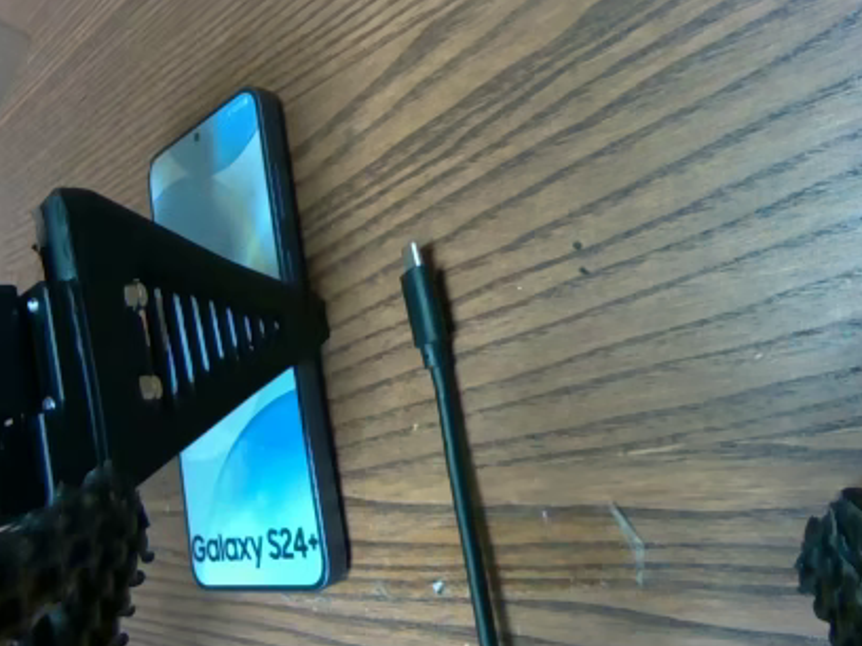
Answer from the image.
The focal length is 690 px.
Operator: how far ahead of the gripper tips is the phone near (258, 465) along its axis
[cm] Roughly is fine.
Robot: 10 centimetres
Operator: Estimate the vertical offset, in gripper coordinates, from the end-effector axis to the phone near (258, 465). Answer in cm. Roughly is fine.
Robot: 7 centimetres down
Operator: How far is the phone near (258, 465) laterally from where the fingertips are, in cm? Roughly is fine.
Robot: 7 centimetres left
